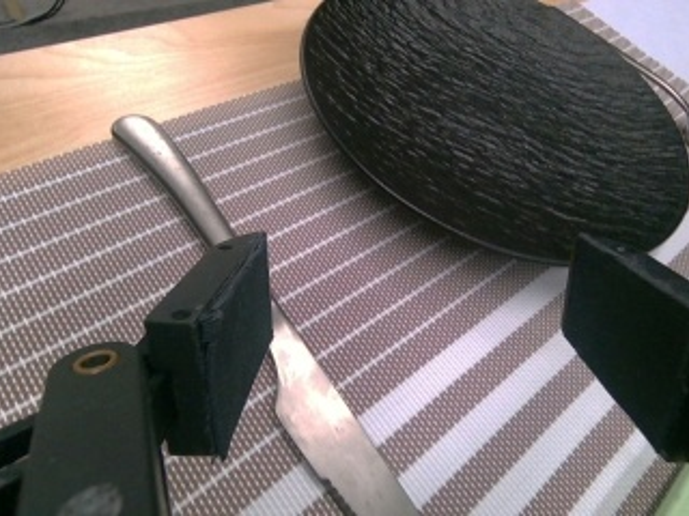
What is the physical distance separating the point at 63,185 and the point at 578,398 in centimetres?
21.5

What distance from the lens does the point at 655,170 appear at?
23.1 centimetres

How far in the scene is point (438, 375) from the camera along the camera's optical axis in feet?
0.562

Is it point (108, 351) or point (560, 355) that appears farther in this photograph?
point (560, 355)

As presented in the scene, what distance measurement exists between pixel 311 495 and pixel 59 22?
1.406 metres

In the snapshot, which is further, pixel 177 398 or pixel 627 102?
pixel 627 102

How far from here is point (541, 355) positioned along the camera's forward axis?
18.3cm

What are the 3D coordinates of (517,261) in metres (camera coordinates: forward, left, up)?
(0.207, -0.078, -0.001)

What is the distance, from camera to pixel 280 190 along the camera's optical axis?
20.3cm

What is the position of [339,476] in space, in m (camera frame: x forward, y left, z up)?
(0.147, 0.002, -0.069)

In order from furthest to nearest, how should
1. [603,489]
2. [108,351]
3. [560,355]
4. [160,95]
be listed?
[160,95]
[560,355]
[603,489]
[108,351]

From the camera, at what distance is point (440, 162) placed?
214mm

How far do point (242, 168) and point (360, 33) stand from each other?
10.2 cm

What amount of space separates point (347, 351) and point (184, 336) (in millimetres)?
107

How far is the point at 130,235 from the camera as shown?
179mm

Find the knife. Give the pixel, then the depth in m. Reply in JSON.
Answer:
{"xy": [194, 198], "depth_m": 0.189}

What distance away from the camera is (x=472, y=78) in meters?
0.256

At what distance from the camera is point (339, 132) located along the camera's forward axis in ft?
0.634
